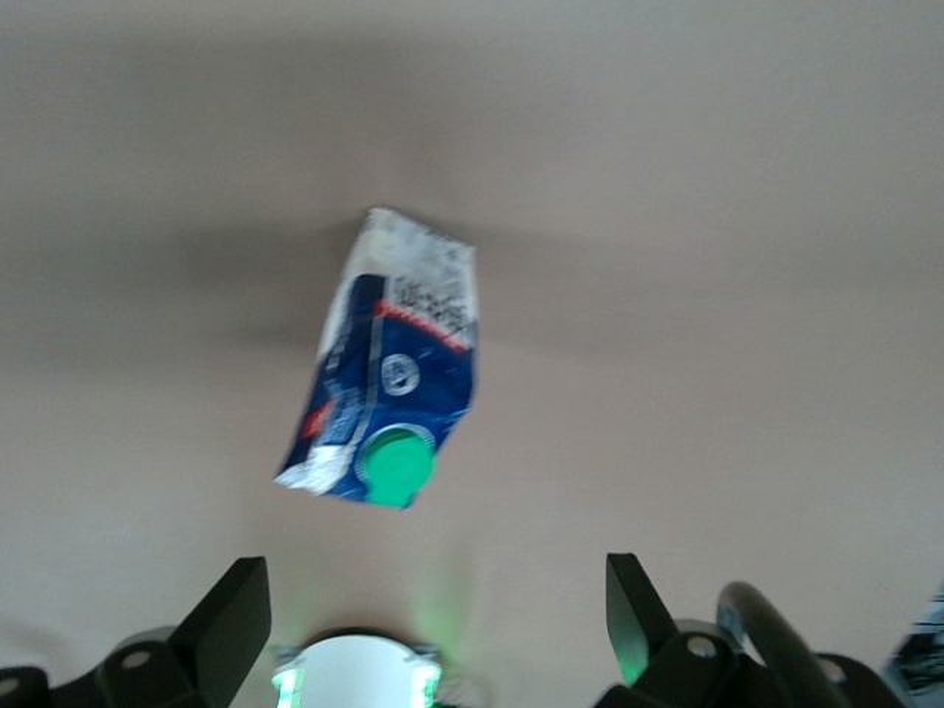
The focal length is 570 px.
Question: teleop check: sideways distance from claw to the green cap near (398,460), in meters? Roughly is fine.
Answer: Best guess: 0.02m left.

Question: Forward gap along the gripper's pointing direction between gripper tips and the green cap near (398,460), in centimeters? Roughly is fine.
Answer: Approx. 9cm.

